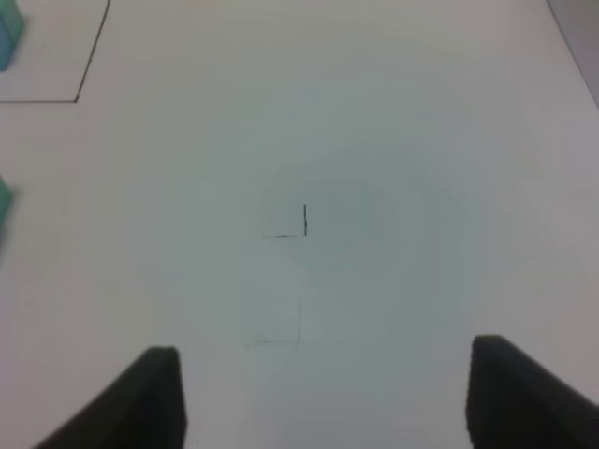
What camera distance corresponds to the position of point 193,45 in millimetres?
587

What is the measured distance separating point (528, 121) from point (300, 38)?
0.807ft

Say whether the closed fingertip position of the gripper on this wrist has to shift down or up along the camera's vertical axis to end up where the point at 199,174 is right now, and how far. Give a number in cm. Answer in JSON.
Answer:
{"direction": "up", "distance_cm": 7.6}

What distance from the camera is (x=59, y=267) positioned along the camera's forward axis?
407 millimetres

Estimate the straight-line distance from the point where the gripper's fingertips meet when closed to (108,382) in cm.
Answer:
4.2

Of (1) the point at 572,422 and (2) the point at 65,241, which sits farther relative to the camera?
(2) the point at 65,241

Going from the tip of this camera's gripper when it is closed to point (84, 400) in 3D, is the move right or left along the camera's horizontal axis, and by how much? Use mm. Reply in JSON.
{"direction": "left", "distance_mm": 41}

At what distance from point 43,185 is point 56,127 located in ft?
0.229

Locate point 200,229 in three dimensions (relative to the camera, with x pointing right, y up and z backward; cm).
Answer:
(-7.4, -0.1, -43.4)

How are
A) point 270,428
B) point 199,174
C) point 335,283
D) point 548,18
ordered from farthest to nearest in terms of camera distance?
point 548,18
point 199,174
point 335,283
point 270,428

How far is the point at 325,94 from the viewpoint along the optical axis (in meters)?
0.545

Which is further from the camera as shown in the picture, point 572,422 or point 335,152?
point 335,152

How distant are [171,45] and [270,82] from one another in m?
0.117

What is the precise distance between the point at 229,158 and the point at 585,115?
1.103 ft

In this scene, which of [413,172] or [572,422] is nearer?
[572,422]

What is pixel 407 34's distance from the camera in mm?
616

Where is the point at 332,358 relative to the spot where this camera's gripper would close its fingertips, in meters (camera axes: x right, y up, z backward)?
(0.019, -0.055, -0.251)

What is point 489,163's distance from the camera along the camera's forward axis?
1.613 feet

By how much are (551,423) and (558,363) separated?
11 millimetres

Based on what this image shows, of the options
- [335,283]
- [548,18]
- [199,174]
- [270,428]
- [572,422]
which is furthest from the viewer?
[548,18]

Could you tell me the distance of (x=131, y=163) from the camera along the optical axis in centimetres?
47.6

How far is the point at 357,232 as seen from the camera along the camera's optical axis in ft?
1.440

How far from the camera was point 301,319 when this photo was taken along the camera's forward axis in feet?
1.274

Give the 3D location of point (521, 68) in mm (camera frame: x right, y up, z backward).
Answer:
(229, 163, -581)

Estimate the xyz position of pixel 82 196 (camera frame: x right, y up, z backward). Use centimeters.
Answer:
(-17.0, 2.5, -45.1)

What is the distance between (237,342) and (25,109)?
1.003 ft

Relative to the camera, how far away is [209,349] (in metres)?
0.372
